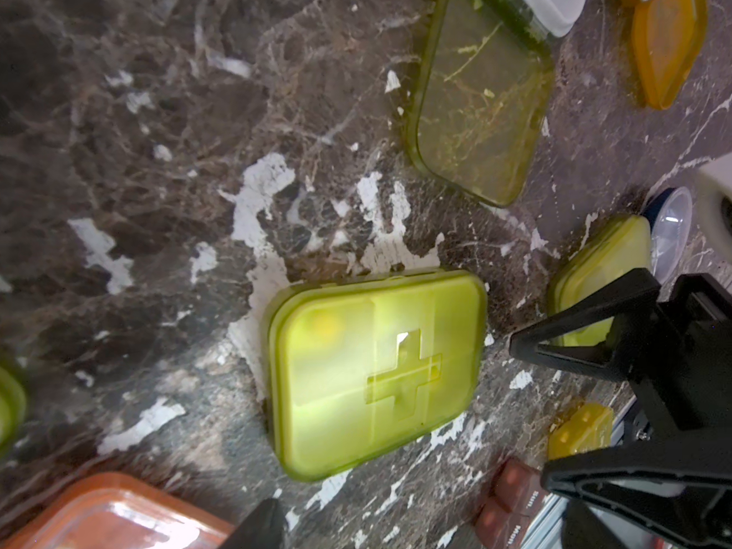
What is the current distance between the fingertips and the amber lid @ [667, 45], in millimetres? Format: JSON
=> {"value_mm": 286}
